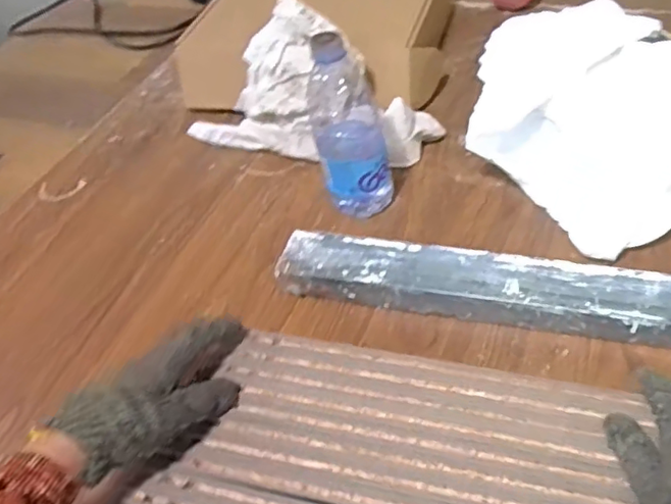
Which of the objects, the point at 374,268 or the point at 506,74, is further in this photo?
the point at 506,74

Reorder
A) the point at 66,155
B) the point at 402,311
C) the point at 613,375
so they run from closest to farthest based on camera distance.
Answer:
the point at 613,375 < the point at 402,311 < the point at 66,155

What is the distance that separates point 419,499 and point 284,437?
0.116 m

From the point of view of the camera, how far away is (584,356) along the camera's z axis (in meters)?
0.504

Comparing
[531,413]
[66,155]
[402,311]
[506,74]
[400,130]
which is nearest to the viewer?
[531,413]

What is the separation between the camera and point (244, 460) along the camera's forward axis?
46.3cm

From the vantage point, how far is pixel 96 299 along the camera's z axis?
683 mm

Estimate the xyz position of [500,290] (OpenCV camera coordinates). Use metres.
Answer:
(0.151, 0.035, 0.532)

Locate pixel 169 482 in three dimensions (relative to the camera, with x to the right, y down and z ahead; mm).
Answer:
(-113, 167, 465)

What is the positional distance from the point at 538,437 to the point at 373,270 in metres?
0.230

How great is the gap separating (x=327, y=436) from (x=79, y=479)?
0.523ft

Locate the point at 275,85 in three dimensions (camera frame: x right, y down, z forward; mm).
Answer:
(-64, -204, 788)

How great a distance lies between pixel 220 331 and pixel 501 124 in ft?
1.178

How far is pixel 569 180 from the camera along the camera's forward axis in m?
0.627

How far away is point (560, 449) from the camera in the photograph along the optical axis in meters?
0.406

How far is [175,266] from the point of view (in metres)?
0.697

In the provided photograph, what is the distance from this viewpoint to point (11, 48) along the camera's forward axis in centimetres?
117.5

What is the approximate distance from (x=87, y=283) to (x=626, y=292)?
55.1cm

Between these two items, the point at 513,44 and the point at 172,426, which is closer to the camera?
the point at 172,426

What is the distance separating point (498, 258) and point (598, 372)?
0.455 feet

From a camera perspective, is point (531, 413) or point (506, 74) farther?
point (506, 74)

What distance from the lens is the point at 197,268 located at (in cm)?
69.0

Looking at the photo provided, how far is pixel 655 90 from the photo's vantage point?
23.39 inches
